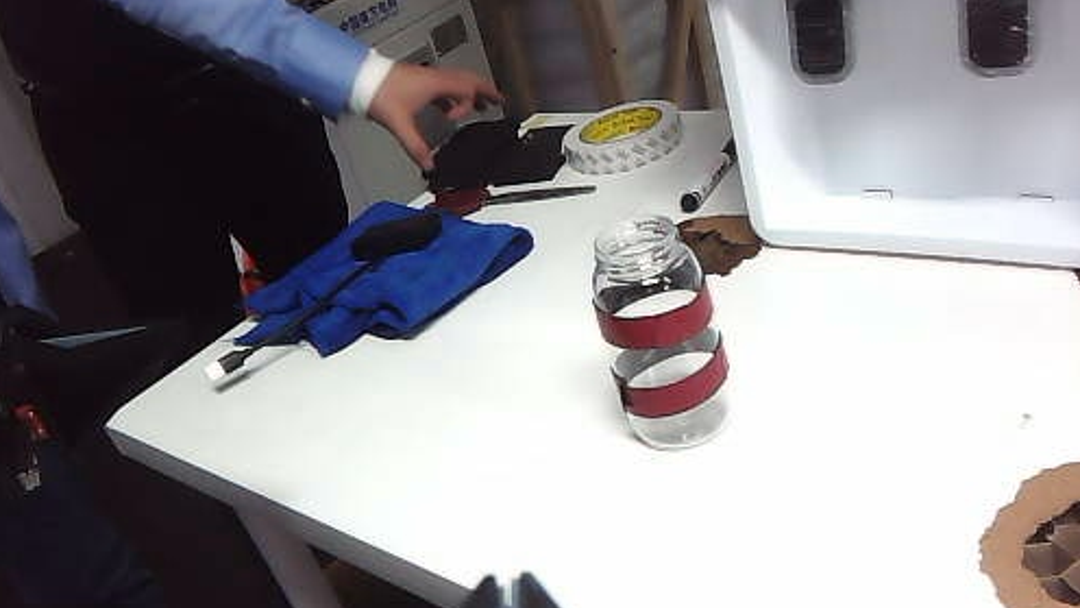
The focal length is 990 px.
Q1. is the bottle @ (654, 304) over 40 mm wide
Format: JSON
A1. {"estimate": true}

